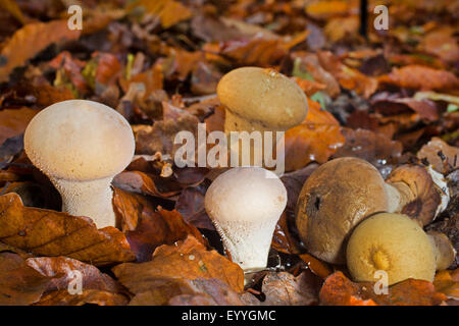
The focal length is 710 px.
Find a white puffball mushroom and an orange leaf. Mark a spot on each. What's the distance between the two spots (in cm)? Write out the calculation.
White puffball mushroom: at (82, 154), depth ≈ 34.2 cm
Orange leaf: at (180, 267), depth ≈ 34.5 cm
Gap across the image ≈ 7.3 cm
Depth gap = 34.5 - 34.2 = 0.3 cm
Straight-line distance = √(gap across the image² + depth gap²) = √(7.3² + 0.3²) = 7.3 cm
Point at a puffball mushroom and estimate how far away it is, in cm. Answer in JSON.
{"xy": [361, 200], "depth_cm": 37.2}
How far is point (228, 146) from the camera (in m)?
0.453
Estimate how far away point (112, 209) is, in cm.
38.9
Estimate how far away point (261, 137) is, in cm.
43.5
